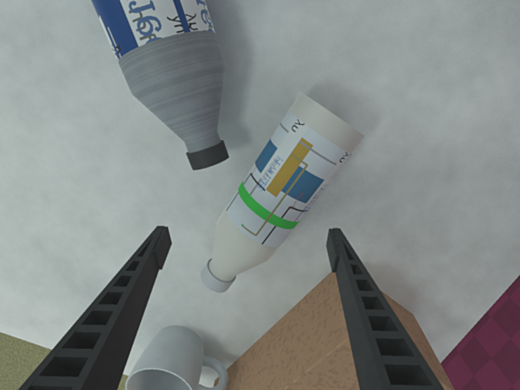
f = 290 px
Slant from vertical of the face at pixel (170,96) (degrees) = 63
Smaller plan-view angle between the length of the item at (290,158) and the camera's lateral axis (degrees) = 58
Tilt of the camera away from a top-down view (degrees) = 22
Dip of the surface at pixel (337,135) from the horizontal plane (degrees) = 12
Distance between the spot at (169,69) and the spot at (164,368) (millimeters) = 265
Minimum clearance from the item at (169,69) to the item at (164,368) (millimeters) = 196
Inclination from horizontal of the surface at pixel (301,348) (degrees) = 90
